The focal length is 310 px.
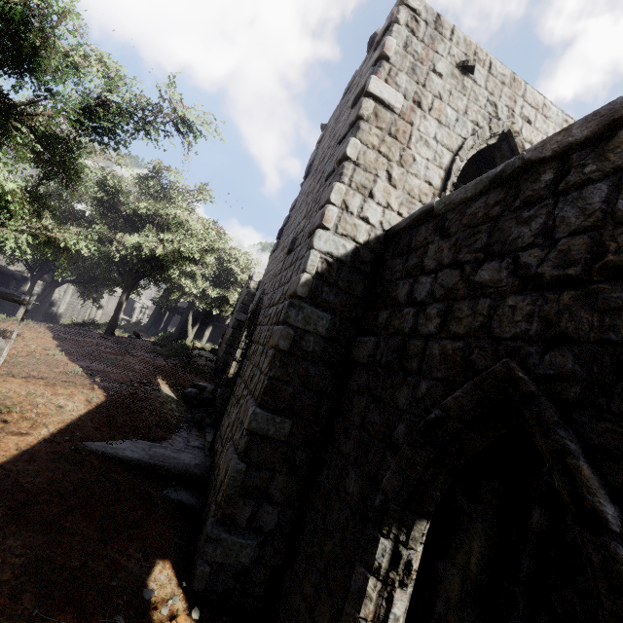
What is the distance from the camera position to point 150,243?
12.2 m

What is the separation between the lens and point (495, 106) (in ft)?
20.7

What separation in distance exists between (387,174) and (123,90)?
173 inches

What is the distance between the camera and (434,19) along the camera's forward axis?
5.92 m

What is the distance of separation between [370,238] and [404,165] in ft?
5.01

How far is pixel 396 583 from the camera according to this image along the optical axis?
9.07 feet

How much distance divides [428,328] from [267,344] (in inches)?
118

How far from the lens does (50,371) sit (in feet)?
26.1

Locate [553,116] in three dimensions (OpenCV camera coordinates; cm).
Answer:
(531, -428, 684)

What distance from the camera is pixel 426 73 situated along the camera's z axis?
579 cm

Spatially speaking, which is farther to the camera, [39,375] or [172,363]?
[172,363]

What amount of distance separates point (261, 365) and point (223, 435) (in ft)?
6.75

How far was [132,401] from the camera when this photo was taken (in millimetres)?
7781

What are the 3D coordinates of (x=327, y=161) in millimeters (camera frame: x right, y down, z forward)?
(349, -3272, 6777)

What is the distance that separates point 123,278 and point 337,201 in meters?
14.9

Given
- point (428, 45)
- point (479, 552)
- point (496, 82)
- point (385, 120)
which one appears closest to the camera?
point (479, 552)

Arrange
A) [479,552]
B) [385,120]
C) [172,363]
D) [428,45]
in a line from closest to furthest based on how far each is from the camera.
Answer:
[479,552]
[385,120]
[428,45]
[172,363]

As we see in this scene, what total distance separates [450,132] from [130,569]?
846cm

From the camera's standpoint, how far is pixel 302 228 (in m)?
6.62

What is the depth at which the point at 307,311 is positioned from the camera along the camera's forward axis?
4777mm

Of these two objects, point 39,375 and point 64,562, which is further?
point 39,375

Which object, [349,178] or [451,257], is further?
[349,178]

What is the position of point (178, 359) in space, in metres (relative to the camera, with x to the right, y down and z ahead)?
(-6.11, 2.22, 14.33)
